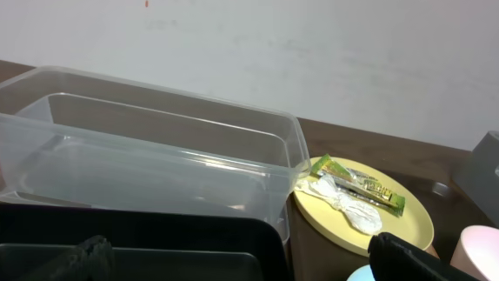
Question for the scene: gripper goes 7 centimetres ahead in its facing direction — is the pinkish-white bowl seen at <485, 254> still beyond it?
yes
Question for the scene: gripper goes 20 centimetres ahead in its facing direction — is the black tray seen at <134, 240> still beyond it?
no
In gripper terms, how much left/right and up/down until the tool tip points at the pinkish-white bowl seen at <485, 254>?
right: 28.5 centimetres / down: 17.9 centimetres
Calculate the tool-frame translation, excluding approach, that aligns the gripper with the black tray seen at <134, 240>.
left: 10.0 centimetres / down: 12.4 centimetres
